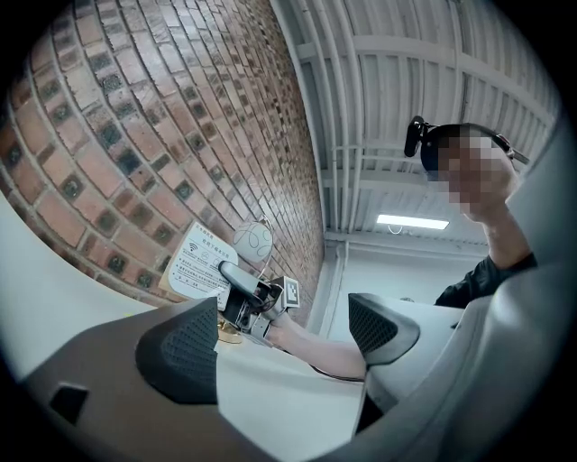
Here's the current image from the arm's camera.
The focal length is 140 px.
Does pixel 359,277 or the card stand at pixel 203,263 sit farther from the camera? pixel 359,277
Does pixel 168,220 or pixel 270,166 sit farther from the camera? pixel 270,166
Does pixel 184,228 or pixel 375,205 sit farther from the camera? pixel 375,205
